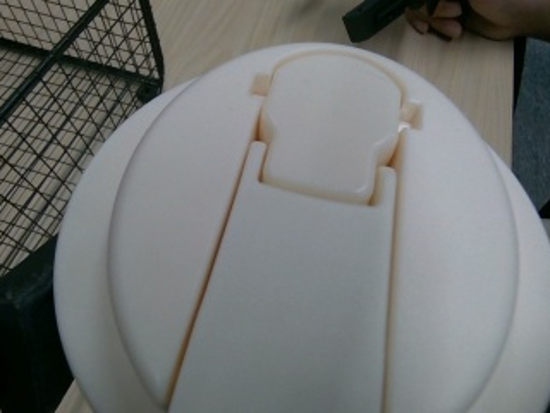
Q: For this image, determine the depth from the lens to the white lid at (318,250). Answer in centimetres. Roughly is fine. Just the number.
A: 6
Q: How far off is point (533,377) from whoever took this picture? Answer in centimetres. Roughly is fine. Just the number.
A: 6
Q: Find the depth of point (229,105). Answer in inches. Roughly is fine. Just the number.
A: 3
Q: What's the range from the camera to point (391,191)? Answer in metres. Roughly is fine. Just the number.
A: 0.07
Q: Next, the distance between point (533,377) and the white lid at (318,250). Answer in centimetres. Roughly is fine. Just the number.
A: 4
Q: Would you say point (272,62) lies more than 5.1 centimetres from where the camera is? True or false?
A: True.
